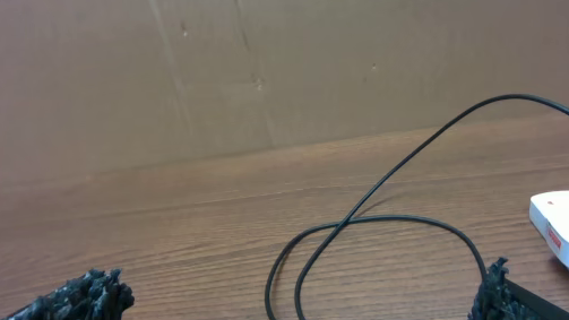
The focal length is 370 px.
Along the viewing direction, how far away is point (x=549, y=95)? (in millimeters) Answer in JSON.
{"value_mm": 541}
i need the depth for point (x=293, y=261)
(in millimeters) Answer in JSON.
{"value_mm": 383}
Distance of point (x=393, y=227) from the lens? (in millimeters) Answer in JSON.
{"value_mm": 394}
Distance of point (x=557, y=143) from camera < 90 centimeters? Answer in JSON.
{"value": true}
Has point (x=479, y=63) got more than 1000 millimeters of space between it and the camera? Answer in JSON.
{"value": false}
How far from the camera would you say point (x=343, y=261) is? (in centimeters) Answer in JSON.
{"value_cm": 36.6}
